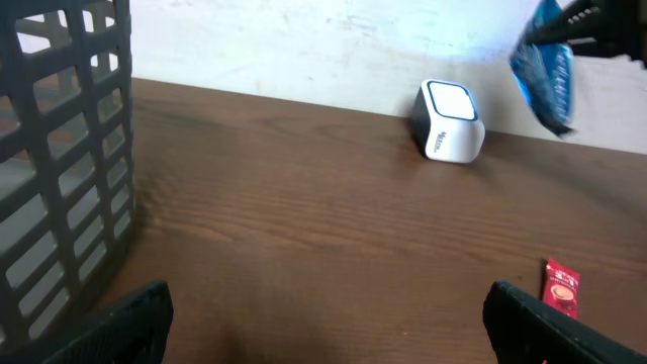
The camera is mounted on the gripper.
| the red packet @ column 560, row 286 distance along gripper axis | 17.8 centimetres |
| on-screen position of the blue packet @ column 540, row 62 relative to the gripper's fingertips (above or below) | Above |
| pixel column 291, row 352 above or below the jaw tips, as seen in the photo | Below |
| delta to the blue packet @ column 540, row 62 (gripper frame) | Right 22.5 centimetres, up 3.6 centimetres, forward 29.2 centimetres |
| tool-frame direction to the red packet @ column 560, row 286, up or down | Down |
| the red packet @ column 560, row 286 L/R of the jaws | Right |
